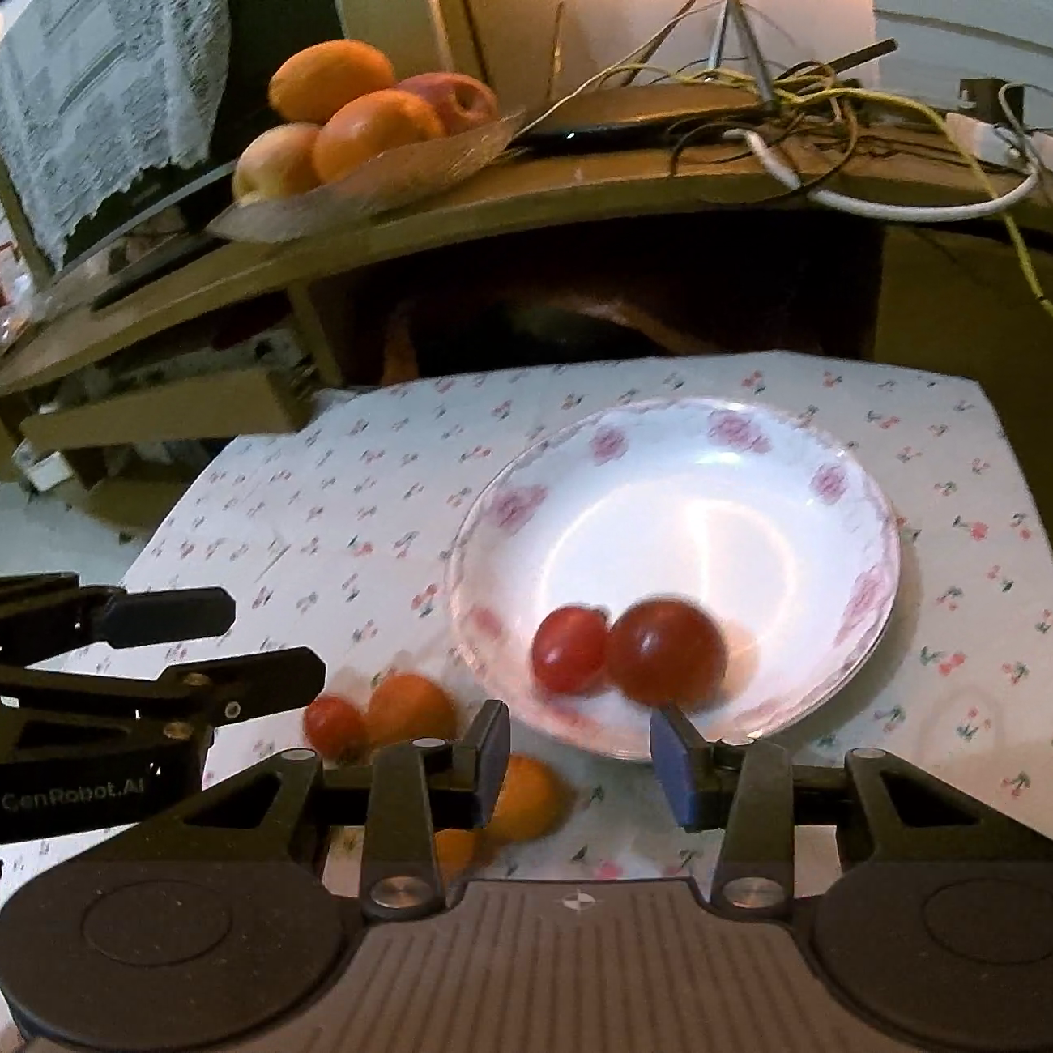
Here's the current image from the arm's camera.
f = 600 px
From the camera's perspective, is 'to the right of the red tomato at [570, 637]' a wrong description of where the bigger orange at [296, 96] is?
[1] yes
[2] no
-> 1
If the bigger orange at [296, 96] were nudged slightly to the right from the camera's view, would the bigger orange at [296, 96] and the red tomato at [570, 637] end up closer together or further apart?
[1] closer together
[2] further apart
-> 1
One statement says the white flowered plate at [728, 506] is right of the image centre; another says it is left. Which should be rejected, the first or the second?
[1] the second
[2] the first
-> 1
